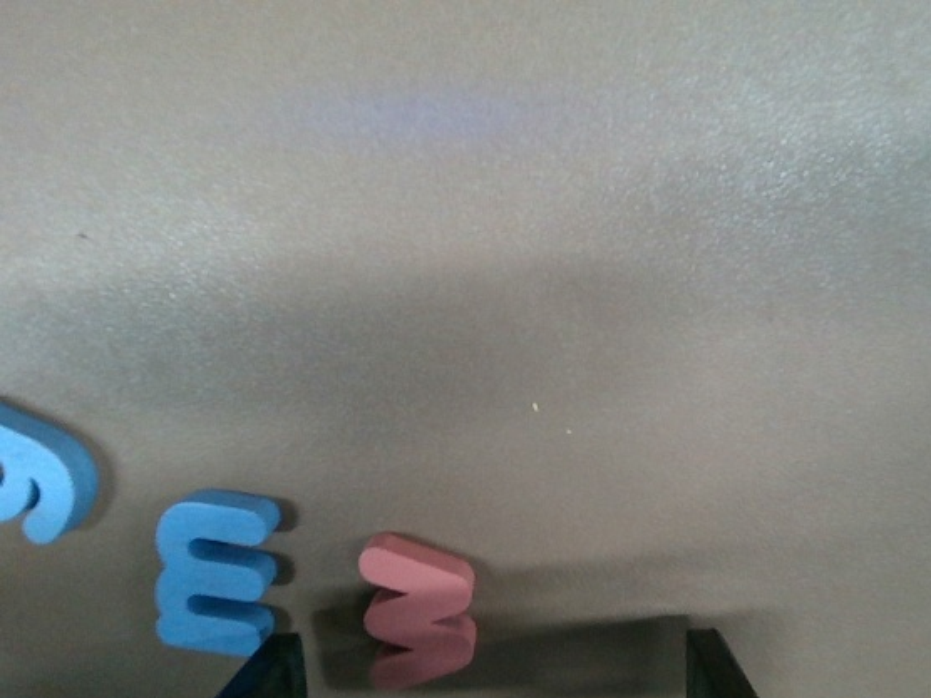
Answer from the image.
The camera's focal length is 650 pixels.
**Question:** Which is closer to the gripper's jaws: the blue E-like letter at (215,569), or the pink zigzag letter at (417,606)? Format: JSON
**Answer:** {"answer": "pink zigzag letter"}

